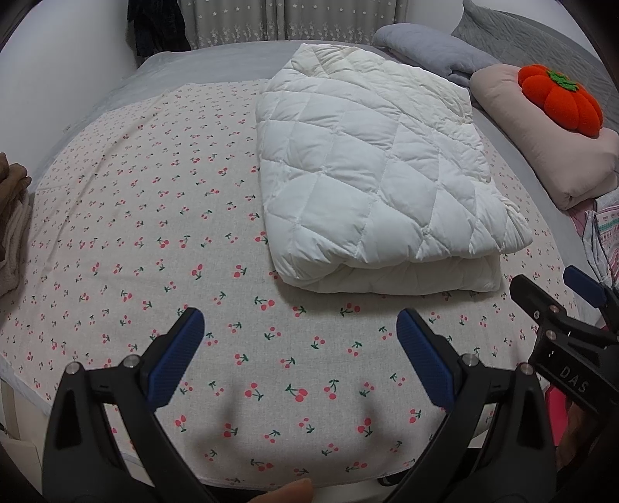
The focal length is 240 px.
Measured from the camera, pixel (x=158, y=121) is 15.9 inches away.
In this image, the depth of pixel (x=406, y=242) is roughly 6.5 inches.
In terms of distance to the camera, between pixel (x=401, y=97) and pixel (x=160, y=169) the larger belongs to pixel (x=160, y=169).
